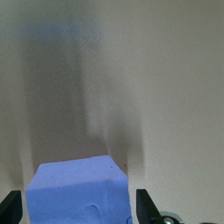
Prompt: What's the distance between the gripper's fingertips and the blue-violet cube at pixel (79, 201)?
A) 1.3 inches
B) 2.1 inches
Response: B)

